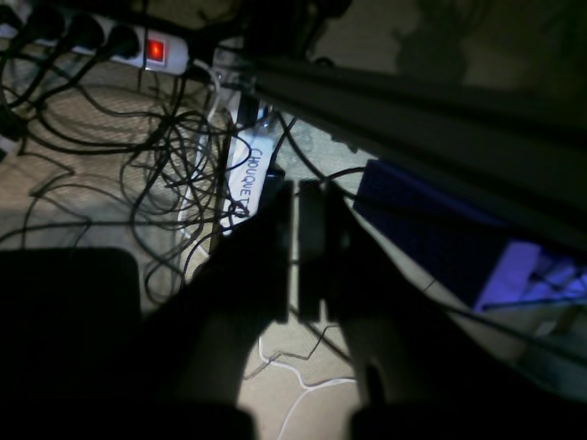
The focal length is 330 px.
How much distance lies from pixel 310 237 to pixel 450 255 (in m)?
0.10

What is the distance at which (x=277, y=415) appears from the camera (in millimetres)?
979

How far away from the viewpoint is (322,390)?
100.4 cm

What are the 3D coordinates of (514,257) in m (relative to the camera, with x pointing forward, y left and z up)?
(0.139, -0.096, -0.016)

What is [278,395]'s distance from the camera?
94.6 centimetres

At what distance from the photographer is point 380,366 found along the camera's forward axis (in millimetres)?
71

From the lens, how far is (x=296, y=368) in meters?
0.93

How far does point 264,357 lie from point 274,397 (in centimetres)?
16.1

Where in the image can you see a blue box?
(443, 244)

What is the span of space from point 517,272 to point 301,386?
94.6 centimetres

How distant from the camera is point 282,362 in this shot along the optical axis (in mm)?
900

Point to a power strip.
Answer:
(176,55)

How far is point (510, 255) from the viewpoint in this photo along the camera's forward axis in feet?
0.45

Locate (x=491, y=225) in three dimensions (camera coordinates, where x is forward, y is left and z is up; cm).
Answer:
(14.1, -8.7, -0.2)

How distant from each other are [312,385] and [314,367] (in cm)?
7.1

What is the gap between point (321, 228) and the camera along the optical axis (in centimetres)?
9.6

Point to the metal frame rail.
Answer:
[461,140]
